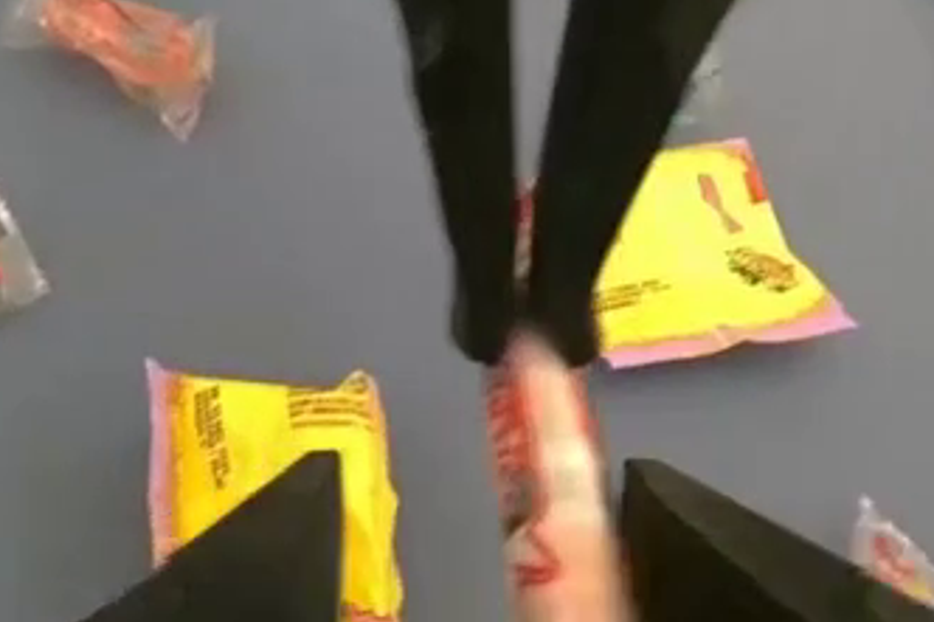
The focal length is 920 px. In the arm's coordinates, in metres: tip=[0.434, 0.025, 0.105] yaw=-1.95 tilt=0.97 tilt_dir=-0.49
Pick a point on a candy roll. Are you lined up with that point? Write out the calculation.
Candy roll: at (552, 578)
Spot straight below the gripper: (492, 483)
Error right in the picture ≈ 0.002 m
Error up in the picture ≈ -0.016 m
Picture right, in the arm's axes = (cos(yaw), sin(yaw)) = (cos(-1.95), sin(-1.95)) = (-0.370, -0.929)
Picture up, in the arm's axes = (-sin(yaw), cos(yaw)) = (0.929, -0.370)
Move = error right × picture right + error up × picture up = 0.002 × (-0.370, -0.929) + (-0.016) × (0.929, -0.370) = (-0.016, 0.004) m
New position = tip + move = (0.434, 0.025) + (-0.016, 0.004) = (0.418, 0.029) m
Length of the move = √((-0.016)² + 0.004²) = 0.016 m
Lined up (within 0.02 m)? 0.016 < 0.02, so yes
